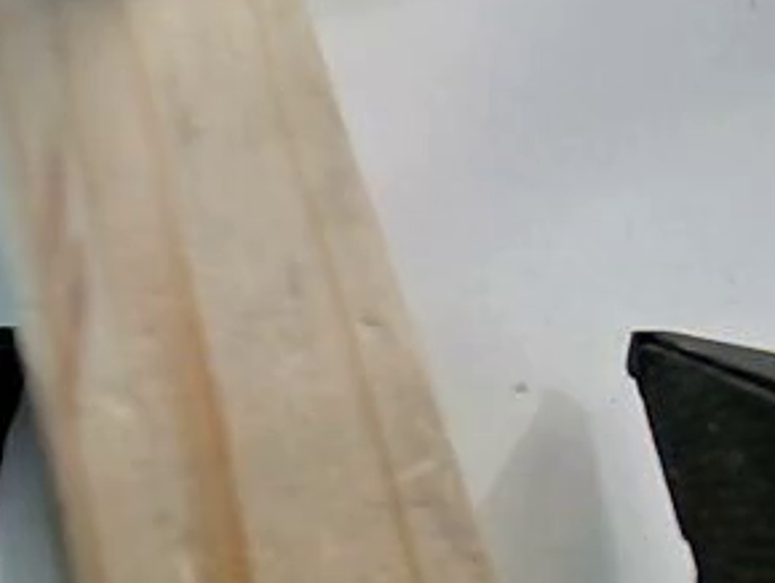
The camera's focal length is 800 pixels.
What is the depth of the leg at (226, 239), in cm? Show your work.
Actual size: about 3.7 cm
Endpoints: (26, 280), (369, 211)
Apparent size = sqrt((369 - 26)^2 + (280 - 211)^2) = 350 px
Distance from the camera = focal length * actual size / apparent size = 800 * 3.7 / 350 = 8.5 cm
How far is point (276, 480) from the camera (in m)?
0.08
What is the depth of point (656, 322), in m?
0.11
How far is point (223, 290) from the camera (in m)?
0.08
